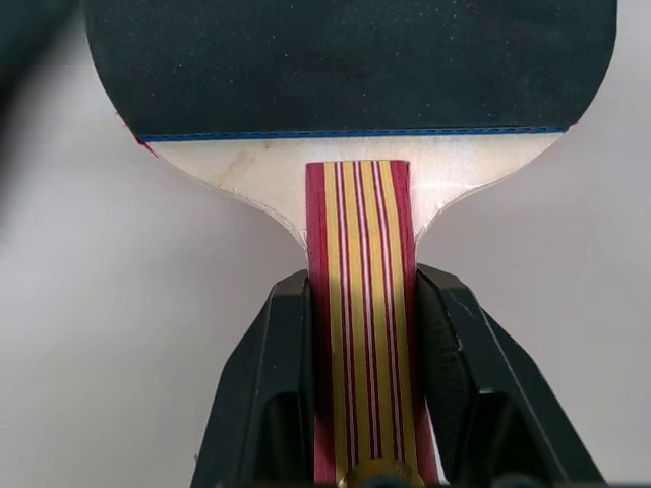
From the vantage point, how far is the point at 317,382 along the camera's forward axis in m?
0.081

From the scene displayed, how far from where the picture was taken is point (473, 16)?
0.342 ft

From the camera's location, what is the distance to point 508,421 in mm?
60

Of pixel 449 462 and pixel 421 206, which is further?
pixel 421 206

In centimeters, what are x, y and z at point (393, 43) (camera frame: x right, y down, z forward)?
(1.9, -5.2, 10.3)

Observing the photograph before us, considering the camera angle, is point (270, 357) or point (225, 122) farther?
point (225, 122)

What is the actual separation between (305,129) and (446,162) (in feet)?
0.121

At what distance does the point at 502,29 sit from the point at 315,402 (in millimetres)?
104

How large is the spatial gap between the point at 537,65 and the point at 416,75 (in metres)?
0.033

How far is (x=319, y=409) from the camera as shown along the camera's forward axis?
0.080 m

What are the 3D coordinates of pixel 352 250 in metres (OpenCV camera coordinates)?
(0.007, 0.002, 0.088)

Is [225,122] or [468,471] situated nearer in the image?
[468,471]

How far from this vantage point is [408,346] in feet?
0.271

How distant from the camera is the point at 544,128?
10.7 cm

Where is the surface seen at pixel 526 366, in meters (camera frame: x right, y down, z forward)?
(0.033, 0.020, 0.063)

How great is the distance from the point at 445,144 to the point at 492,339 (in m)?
0.056

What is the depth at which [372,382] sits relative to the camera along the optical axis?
7.9 cm

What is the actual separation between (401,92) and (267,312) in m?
0.067

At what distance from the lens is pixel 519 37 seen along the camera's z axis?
10.5 cm

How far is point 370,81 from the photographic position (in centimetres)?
10.2

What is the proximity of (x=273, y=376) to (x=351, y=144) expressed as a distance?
0.204 ft
